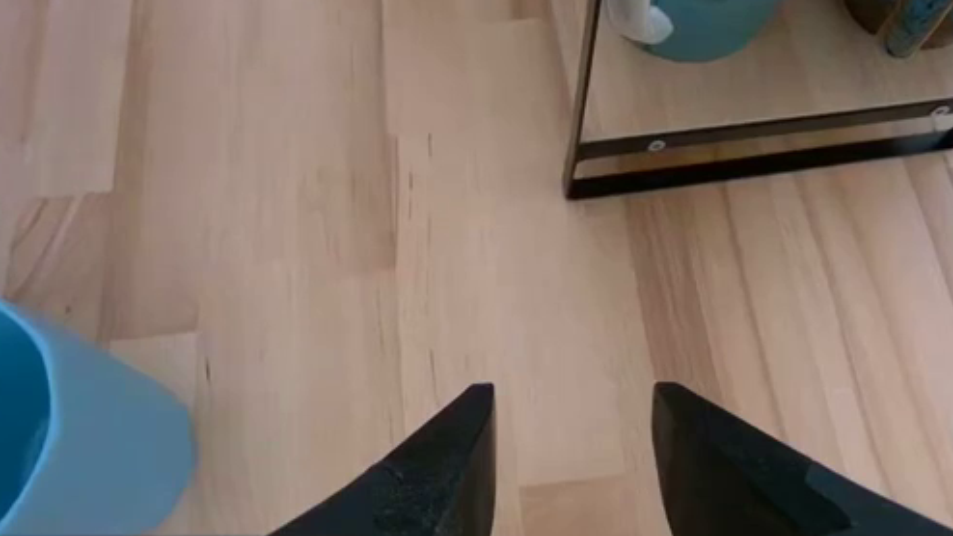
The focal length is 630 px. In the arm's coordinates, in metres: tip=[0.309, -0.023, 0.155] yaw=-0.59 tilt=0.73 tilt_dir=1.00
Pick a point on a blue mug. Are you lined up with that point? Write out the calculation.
Blue mug: pixel (53, 455)
Where the gripper would land if it went straight down: (555, 486)
Error right in the image ≈ -0.146 m
Error up in the image ≈ 0.000 m
Image right, in the arm's axes = (cos(yaw), sin(yaw)) = (cos(-0.59), sin(-0.59)) = (0.831, -0.556)
Image up, in the arm's axes = (-sin(yaw), cos(yaw)) = (0.556, 0.831)
Move = error right × image right + error up × image up = -0.146 × (0.831, -0.556) + 0.000 × (0.556, 0.831) = (-0.121, 0.081) m
New position = tip + move = (0.309, -0.023) + (-0.121, 0.081) = (0.188, 0.058) m
Distance to move = √((-0.121)² + 0.081²) = 0.146 m
Lined up (within 0.02 m)? 0.146 ≥ 0.02, so no
